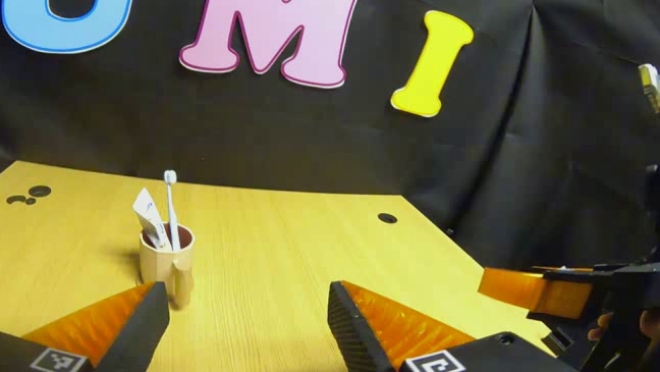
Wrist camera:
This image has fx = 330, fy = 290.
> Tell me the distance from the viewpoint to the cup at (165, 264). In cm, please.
38.0 centimeters
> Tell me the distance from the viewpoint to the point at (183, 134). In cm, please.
63.8 centimeters
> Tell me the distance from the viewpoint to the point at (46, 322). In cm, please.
26.5 centimeters
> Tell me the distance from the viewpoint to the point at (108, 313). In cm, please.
9.9 centimeters
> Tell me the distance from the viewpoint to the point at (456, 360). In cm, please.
8.2 centimeters
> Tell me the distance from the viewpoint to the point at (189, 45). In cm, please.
52.7 centimeters
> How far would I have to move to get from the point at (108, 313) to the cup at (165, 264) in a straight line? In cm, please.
31.4 centimeters
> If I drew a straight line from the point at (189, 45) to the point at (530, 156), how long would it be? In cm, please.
102.4 centimeters
